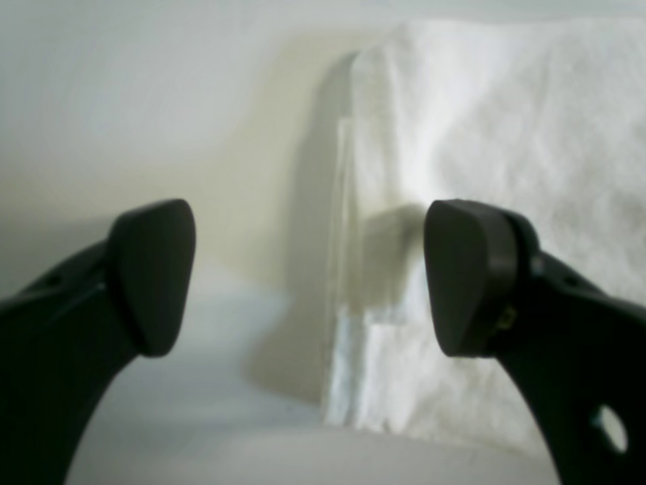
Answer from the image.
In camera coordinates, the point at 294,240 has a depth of 15.7 cm.
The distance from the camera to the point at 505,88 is 13.4 cm.
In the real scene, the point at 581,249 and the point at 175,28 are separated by 18.6 cm, point to point.
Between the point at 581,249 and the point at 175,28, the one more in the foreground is the point at 581,249.
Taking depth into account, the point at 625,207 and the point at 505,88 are 6.0 cm apart.
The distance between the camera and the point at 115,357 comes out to 7.8 cm.
